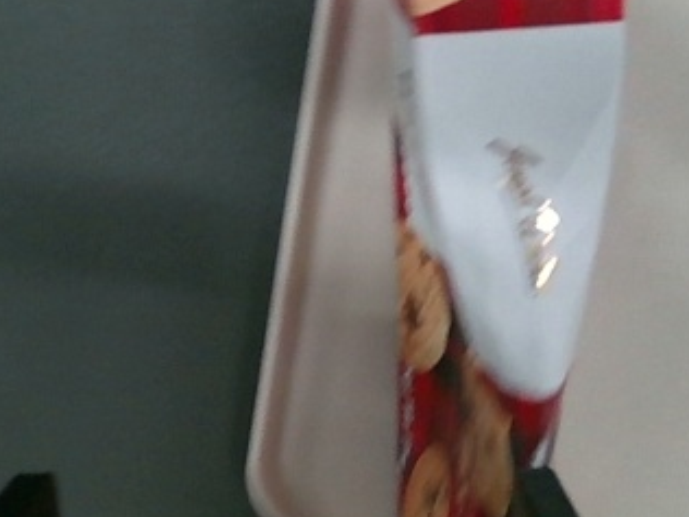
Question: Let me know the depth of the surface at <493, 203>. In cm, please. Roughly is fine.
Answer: about 17 cm

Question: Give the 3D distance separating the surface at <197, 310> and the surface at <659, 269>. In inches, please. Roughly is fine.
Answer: about 6 in

